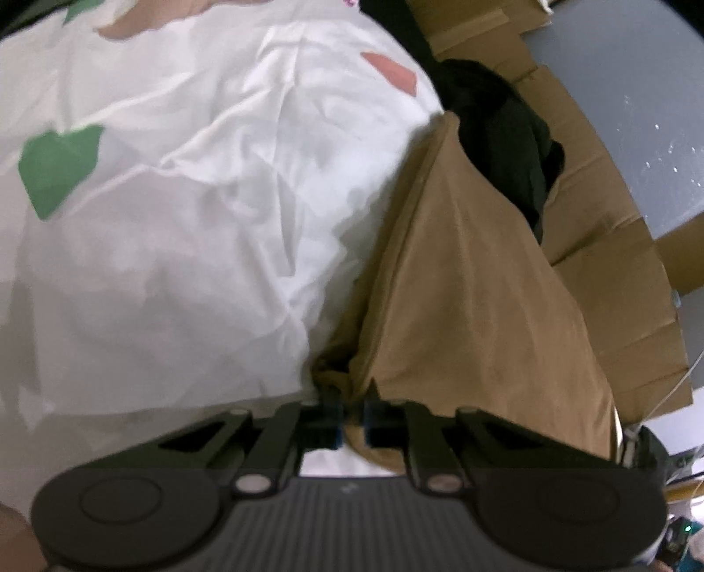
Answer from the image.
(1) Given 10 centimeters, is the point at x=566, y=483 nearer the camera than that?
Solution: yes
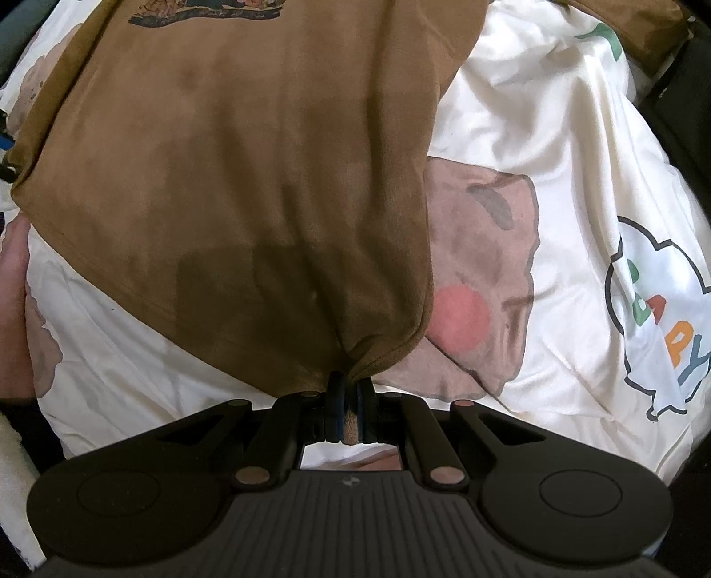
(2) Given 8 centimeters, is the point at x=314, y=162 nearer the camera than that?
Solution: no
